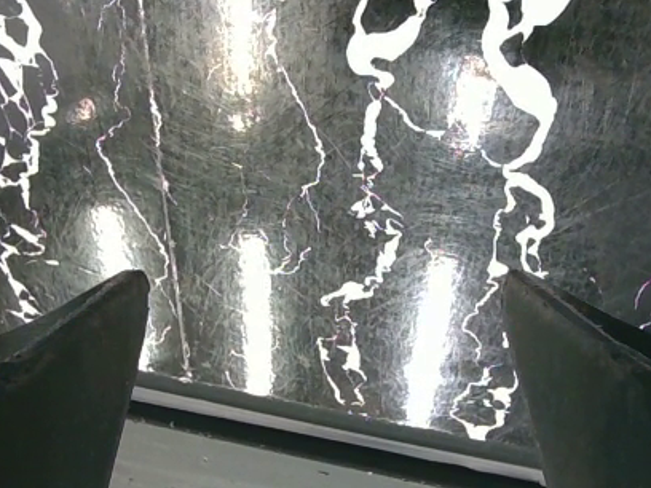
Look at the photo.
Q1. which is nearer, the surface at x=251, y=75 or the surface at x=557, y=321
A1. surface at x=557, y=321

Q2. the depth at the surface at x=372, y=139, in mm? Number only.
A2. 205

Q3. Judging by depth only, is the surface at x=319, y=208 nearer to the viewer than the surface at x=189, y=34? Answer yes or no.
A3. No

Q4. The surface at x=251, y=404 is how far from the camera, in mm? Number only.
A4. 314

Q5. Is the surface at x=490, y=214 at less than 120 mm from the camera? Answer yes or no.
A5. No

Q6. Find the distance between the surface at x=319, y=208 and the surface at x=251, y=75. Measure in mm. Number only.
A6. 54

